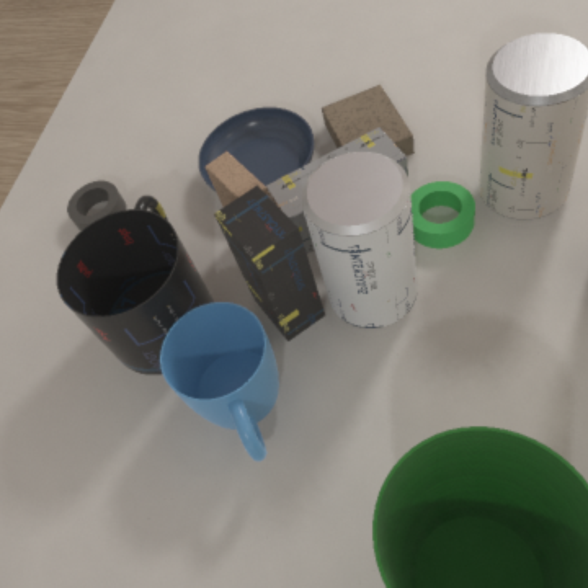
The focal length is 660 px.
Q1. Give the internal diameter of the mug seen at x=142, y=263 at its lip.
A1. Approx. 3.5 in.

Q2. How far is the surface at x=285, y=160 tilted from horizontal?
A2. Approx. 0°.

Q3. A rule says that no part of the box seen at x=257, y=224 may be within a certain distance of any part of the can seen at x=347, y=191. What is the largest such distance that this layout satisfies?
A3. Approx. 0.3 in.

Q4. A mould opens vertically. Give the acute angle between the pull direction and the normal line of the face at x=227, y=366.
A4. Approx. 0°.

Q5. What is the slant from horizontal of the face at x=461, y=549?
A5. Approx. 0°.

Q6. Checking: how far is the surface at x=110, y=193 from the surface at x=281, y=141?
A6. Approx. 6.4 in.

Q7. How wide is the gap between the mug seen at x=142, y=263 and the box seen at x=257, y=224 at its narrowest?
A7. Approx. 1.2 in.

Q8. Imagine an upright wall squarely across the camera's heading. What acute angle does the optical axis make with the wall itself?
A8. Approx. 34°.

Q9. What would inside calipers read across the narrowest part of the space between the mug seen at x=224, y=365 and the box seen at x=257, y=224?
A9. Approx. 0.6 in.

